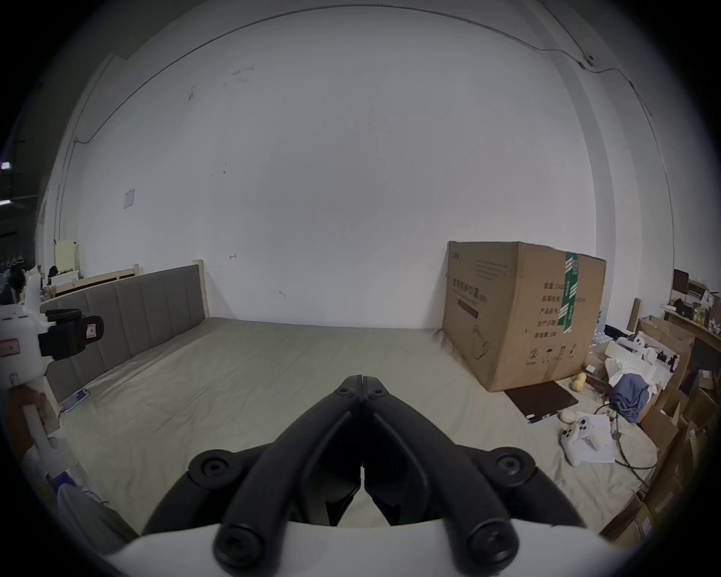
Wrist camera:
| estimated depth of the spot at pixel (x=492, y=120) | 88.3 centimeters. |
| true distance the spot at pixel (x=260, y=169) to the spot at pixel (x=410, y=315) | 121.2 centimeters. |
| the spot at pixel (x=301, y=144) depth (from camera) | 99.7 centimeters. |
| the spot at pixel (x=309, y=231) depth from viewpoint | 110.3 centimeters. |
